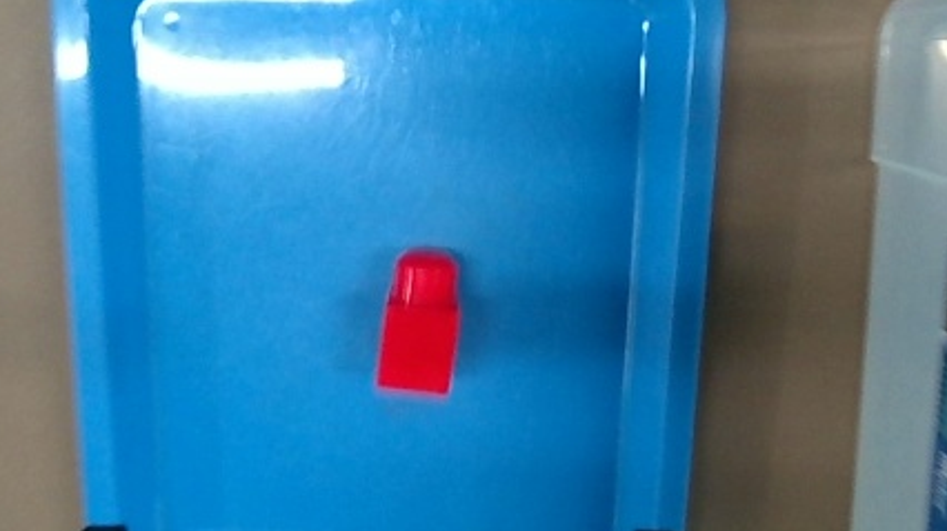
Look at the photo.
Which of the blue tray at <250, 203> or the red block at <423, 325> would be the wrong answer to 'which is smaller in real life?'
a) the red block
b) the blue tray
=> b
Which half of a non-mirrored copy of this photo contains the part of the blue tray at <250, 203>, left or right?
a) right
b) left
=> b
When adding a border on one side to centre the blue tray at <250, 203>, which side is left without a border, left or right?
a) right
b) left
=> a
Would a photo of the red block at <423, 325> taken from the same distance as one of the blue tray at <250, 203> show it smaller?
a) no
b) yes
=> b
